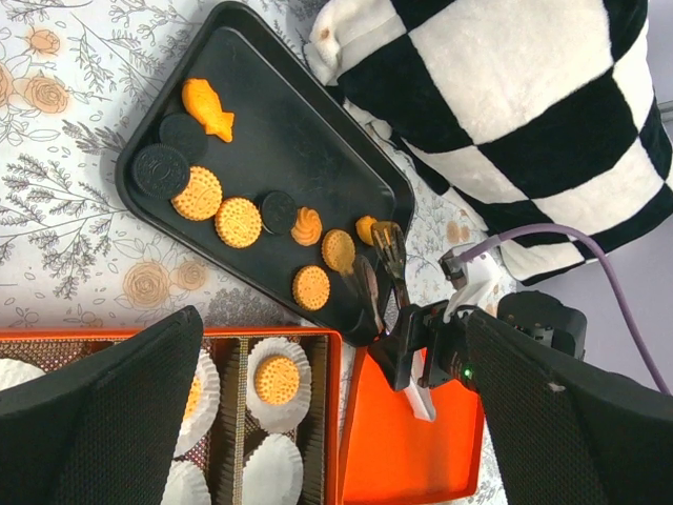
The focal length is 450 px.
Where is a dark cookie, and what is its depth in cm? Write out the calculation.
Pixel: (161, 167)
Edges: (140, 151), (180, 191)
Size in pixels = sqrt((180 - 140)^2 + (191 - 151)^2) = 57 px
True size: about 4.3 cm
Depth = focal length * true size / size in pixels = 450 * 4.3 / 57 = 33.9 cm
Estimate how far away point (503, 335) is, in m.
0.118
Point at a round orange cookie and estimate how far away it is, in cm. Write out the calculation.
Pixel: (276, 379)
Edges: (277, 356), (277, 404)
Size in pixels = 404 - 356 = 48 px
True size: about 4.7 cm
Depth = focal length * true size / size in pixels = 450 * 4.7 / 48 = 44.1 cm
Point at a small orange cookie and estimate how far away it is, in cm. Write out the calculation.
Pixel: (239, 221)
Edges: (238, 197), (238, 247)
Size in pixels = 247 - 197 = 50 px
True size: about 4.8 cm
Depth = focal length * true size / size in pixels = 450 * 4.8 / 50 = 43.2 cm
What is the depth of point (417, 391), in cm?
53.4
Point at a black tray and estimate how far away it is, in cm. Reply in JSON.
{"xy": [301, 152], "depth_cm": 50.5}
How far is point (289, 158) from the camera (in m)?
0.493
